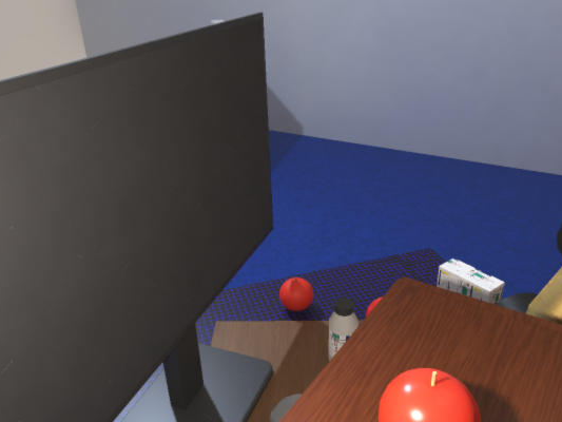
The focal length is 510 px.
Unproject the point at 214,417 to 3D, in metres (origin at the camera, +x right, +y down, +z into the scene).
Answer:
(-0.096, 0.297, 0.732)

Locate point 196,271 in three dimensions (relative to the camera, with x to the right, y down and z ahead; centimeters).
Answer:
(-11.6, 8.3, 70.1)

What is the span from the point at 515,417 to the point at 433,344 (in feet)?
0.289

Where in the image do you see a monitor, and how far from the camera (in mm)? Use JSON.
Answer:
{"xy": [104, 250], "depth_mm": 516}

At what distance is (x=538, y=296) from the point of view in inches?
23.48

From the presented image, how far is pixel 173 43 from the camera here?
22.90 inches

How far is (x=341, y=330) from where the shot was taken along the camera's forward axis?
793 mm

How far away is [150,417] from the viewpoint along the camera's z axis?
0.736 meters

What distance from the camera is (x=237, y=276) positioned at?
2492mm

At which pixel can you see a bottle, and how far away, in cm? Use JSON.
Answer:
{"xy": [341, 325], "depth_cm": 79.2}

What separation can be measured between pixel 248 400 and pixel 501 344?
432 mm

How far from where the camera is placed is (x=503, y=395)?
0.388 metres

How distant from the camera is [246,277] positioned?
2.481 m

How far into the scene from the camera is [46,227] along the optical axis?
44.0 centimetres
